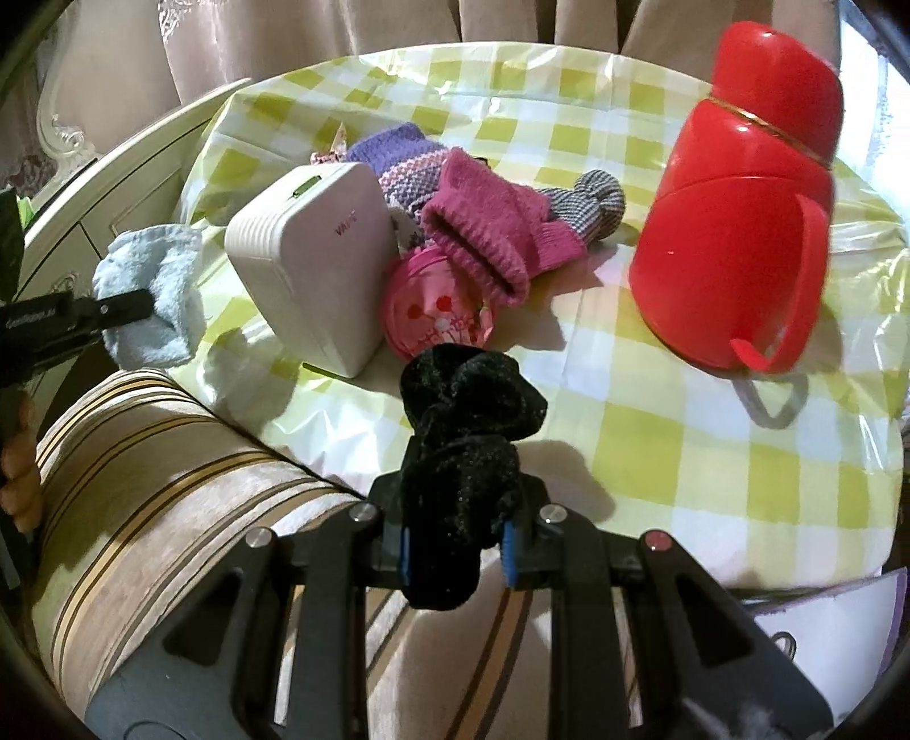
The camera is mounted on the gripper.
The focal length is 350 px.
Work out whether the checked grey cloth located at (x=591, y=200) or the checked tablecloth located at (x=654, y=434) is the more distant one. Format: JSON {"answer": "checked grey cloth"}
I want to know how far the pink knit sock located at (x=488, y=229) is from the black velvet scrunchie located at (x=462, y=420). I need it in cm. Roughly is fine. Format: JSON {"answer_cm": 13}
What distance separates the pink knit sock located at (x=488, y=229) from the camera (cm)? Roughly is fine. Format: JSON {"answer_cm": 19}
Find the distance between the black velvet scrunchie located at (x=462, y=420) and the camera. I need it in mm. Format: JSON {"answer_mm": 107}
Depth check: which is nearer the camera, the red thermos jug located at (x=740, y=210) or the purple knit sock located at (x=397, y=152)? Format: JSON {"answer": "red thermos jug"}
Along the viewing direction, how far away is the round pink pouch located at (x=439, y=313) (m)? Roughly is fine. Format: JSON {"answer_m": 0.20}
